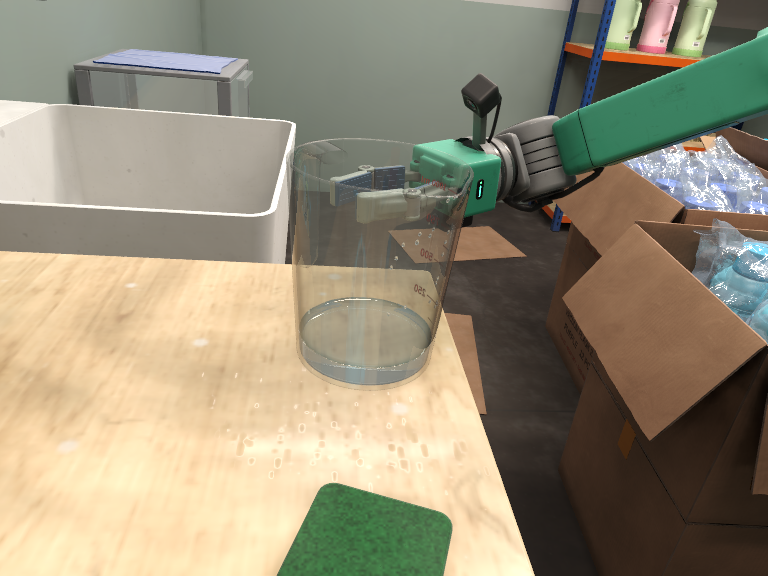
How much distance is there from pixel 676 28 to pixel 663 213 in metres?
2.370

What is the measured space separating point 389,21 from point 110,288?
295.8 cm

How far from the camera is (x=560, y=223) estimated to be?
125.86 inches

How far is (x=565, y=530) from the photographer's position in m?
1.396

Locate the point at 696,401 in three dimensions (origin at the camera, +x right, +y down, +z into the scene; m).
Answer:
(0.472, 0.172, 0.870)

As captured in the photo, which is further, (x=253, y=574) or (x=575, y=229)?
(x=575, y=229)

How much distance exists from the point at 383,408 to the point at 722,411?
76.6 cm

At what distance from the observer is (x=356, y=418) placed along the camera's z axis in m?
0.367

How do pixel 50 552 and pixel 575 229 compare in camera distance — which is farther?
pixel 575 229

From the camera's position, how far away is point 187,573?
262 millimetres

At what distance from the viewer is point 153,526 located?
0.283m

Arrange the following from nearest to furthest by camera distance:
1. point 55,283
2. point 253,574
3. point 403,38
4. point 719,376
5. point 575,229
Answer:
point 253,574 → point 55,283 → point 719,376 → point 575,229 → point 403,38

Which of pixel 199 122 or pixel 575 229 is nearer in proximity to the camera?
pixel 199 122

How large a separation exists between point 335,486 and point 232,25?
3201 millimetres

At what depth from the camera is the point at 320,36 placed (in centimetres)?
307.1

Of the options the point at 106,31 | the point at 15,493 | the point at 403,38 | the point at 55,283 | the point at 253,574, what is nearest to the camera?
the point at 253,574

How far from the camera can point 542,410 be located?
1.799m

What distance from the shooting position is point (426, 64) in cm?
318.2

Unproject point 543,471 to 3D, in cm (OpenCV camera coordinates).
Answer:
(43.4, 49.9, 156.5)

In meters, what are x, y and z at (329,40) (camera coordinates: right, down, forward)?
(-0.292, -1.327, 3.084)

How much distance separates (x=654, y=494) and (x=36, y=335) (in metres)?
1.081

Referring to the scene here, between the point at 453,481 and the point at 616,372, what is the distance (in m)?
0.817

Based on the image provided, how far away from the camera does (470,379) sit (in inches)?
74.90
